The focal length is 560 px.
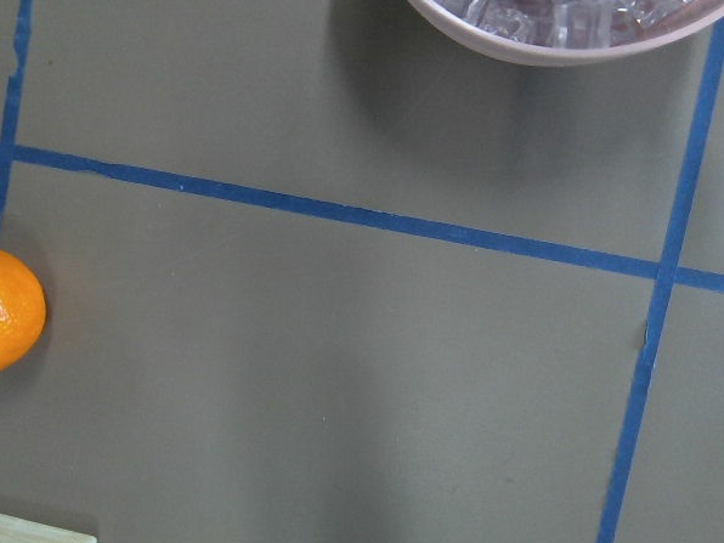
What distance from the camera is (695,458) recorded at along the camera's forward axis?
0.33 metres

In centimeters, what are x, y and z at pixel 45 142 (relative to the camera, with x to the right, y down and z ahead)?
(-19.3, -7.8, 34.1)

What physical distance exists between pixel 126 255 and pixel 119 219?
23mm

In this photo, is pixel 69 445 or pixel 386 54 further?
pixel 69 445

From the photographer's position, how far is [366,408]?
0.34 metres

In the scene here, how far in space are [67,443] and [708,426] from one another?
1.275ft

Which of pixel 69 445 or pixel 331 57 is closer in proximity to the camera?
pixel 331 57

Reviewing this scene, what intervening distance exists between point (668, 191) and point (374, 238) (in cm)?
16.9

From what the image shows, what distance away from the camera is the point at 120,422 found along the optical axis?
351mm

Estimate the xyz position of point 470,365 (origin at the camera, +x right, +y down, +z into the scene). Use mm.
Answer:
(64, 55, 333)

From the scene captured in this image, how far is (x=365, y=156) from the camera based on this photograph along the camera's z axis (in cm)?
32.9

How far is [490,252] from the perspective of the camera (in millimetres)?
328

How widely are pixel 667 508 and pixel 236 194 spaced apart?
0.32m

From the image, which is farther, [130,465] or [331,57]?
[130,465]

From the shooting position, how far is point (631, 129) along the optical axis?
31.7 centimetres

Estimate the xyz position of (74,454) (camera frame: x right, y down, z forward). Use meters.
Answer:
(-0.181, 0.116, 0.354)

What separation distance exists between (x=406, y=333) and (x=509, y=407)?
7.5 cm

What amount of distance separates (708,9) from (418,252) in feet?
0.59

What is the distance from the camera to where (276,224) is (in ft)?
1.10

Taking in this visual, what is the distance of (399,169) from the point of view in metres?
0.33

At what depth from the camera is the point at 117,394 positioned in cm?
35.0
